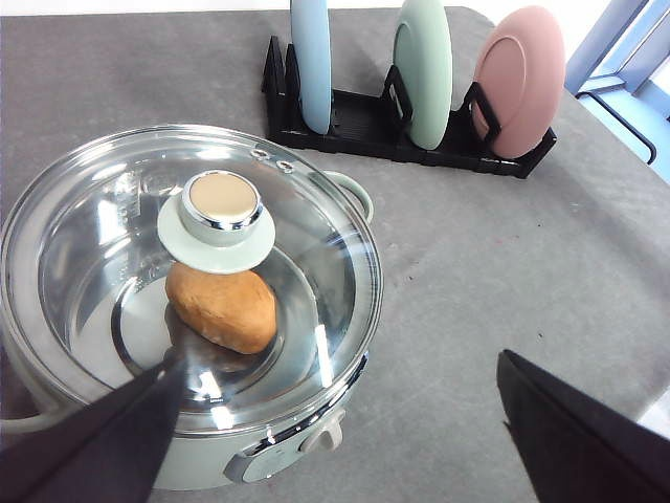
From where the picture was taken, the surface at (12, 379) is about 0.370 m away.
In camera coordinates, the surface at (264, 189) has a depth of 0.390 m.
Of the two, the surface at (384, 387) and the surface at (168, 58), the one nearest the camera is the surface at (384, 387).
